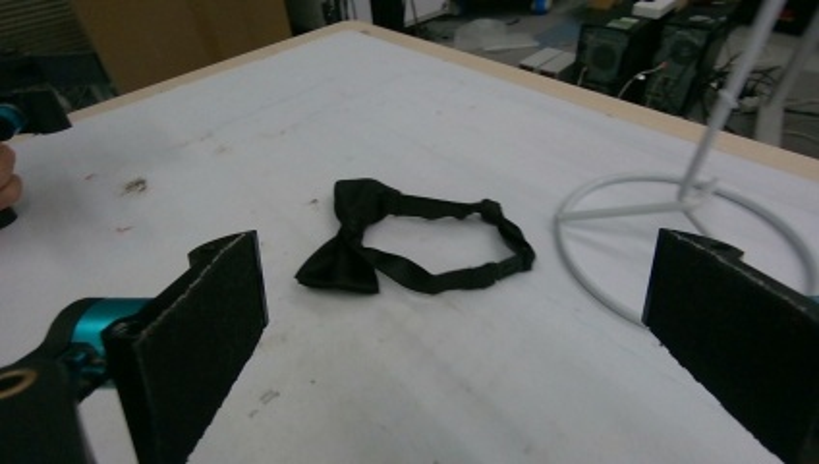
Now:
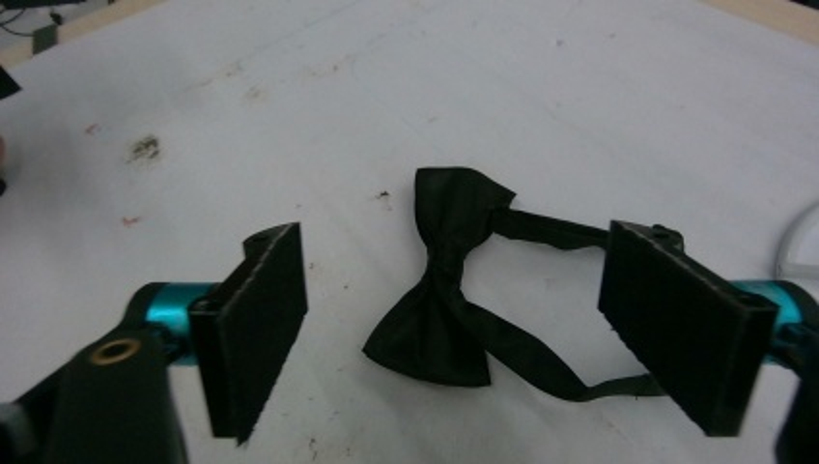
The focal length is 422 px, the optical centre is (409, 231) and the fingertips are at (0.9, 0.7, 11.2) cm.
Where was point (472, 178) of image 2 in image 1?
[372, 184]
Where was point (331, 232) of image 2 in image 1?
[275, 225]
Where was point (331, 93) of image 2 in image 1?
[279, 147]
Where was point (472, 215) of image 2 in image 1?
[370, 200]
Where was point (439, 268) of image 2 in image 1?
[347, 228]
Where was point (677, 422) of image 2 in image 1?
[493, 302]
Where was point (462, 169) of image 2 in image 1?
[366, 179]
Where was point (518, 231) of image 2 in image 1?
[400, 207]
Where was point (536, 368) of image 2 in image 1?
[406, 275]
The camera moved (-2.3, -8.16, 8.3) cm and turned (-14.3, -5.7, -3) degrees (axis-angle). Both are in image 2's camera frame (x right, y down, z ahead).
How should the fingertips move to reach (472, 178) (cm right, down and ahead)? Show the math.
In image 1: (372, 184)
Lens distortion: small
Without the rotation = (372, 184) rotated by (14.3, 5.7, 3) degrees = (419, 71)
Parallax in y = 71 - 178 = -107 px
Pixels from centre = 71 - 231 = -160 px
Depth = (focal length · move down - pixels from centre · move ahead) / parallax = (422 · (-8.16) - (-160) · 8.3) / (-107) = (-3443.52 - (-1328)) / (-107) = -2115.52 / (-107) = 19.8 cm
Right of the camera = (x - centre x) · depth / focal length = (472 - 409) · 19.8 / 422 = 3.0 cm
Down from the camera = (y - centre y) · depth / focal length = (178 - 231) · 19.8 / 422 = -2.5 cm
Offset = (right, down, depth) - fingertips = (3.0, -2.5, 19.8) - (0.9, 0.7, 11.2) = (2.1, -3.2, 8.6) cm
Is that point where the fingertips would close? no
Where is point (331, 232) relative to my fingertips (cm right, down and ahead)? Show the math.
In image 1: (275, 225)
Lens distortion: small
Without the rotation = (275, 225) rotated by (14.3, 5.7, 3) degrees = (319, 112)
Parallax in y = 112 - 232 = -120 px
Pixels from centre = 112 - 231 = -119 px
Depth = (focal length · move down - pixels from centre · move ahead) / parallax = (422 · (-8.16) - (-119) · 8.3) / (-120) = (-3443.52 - (-987.7)) / (-120) = -2455.82 / (-120) = 20.5 cm
Right of the camera = (x - centre x) · depth / focal length = (331 - 409) · 20.5 / 422 = -3.8 cm
Down from the camera = (y - centre y) · depth / focal length = (232 - 231) · 20.5 / 422 = 0.0 cm
Offset = (right, down, depth) - fingertips = (-3.8, 0.0, 20.5) - (0.9, 0.7, 11.2) = (-4.7, -0.7, 9.3) cm
Is that point where the fingertips would close? no
